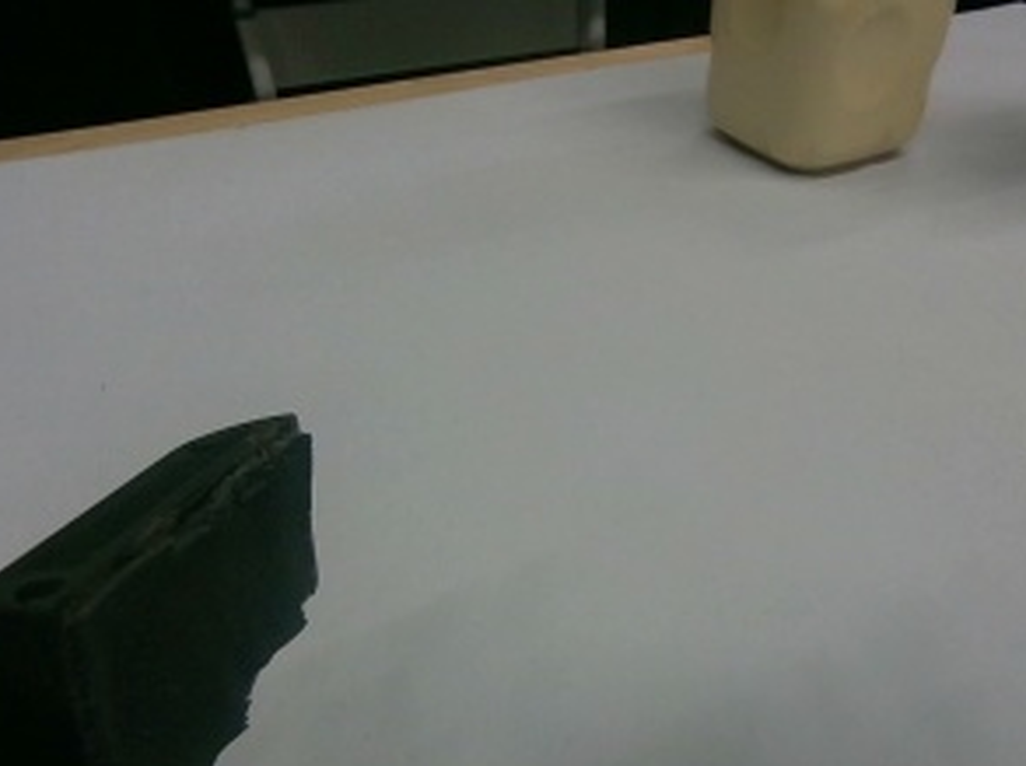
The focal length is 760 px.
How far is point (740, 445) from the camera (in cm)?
20.6
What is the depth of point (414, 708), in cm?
14.8
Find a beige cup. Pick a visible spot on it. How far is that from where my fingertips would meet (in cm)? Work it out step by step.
Where the fingertips would meet: at (677, 470), depth ≈ 11.4 cm
Beige cup: at (821, 61), depth ≈ 30.5 cm
Ahead = object depth − fingertip depth = 30.5 − 11.4 = 19.1 cm
Right of the fingertips ≈ 7.4 cm
Down from the fingertips ≈ -15.2 cm
Total distance = √(ahead² + right² + down²) = √(19.1² + 7.4² + (-15.2)²) = 25.5 cm
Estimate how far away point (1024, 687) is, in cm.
15.4
